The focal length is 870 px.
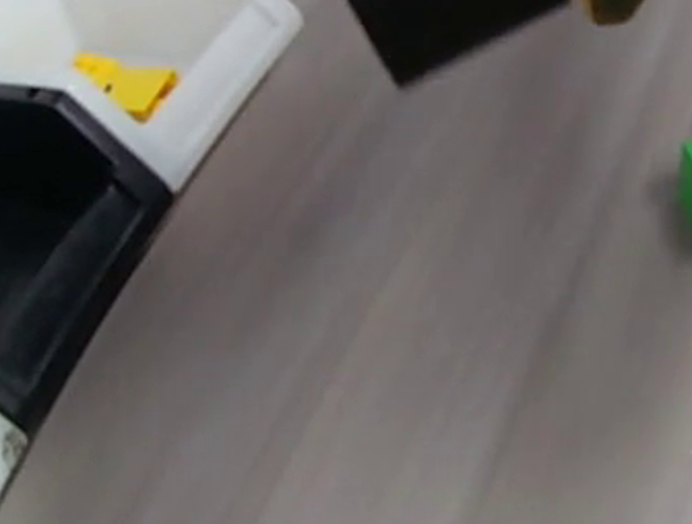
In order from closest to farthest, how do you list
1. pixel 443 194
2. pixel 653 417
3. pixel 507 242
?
1. pixel 653 417
2. pixel 507 242
3. pixel 443 194

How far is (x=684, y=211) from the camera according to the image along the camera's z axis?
32.2cm

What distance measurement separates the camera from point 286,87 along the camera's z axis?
0.432m

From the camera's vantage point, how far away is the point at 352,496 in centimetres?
28.5

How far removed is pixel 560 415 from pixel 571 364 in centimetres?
2.1

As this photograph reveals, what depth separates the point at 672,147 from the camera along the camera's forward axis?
34.5 cm

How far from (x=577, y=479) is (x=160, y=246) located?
21.1cm

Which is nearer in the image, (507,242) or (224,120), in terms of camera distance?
(507,242)

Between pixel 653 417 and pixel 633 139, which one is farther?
pixel 633 139

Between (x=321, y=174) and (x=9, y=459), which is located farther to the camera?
(x=321, y=174)

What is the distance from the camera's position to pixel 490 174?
14.17 inches

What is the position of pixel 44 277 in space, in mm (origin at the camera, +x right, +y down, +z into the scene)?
(-121, 7, 324)

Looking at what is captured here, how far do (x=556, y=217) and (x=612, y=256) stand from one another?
0.030 meters

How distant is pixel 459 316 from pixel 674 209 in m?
0.097

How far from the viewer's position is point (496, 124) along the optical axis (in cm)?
37.9

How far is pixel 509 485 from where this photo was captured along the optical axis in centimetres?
27.2

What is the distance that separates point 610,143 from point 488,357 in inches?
4.60

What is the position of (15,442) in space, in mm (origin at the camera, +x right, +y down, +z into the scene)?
(-127, 67, 299)

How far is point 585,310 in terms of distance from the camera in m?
0.306

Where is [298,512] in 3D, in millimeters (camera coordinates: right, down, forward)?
(-18, 85, 285)

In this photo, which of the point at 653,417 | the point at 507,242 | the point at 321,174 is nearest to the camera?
the point at 653,417

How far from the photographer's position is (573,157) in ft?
1.165

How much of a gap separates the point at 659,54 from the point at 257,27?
0.195 metres
